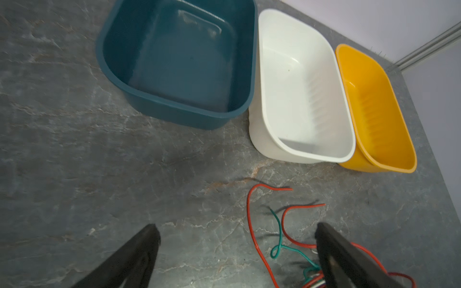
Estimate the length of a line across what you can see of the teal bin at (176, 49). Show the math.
True size ≈ 16.7 cm
Edges: (99, 64), (255, 64)
Size in pixels = 255 - 99 = 156 px
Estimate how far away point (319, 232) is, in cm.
9.1
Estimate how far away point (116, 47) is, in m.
0.17
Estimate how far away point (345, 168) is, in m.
0.32
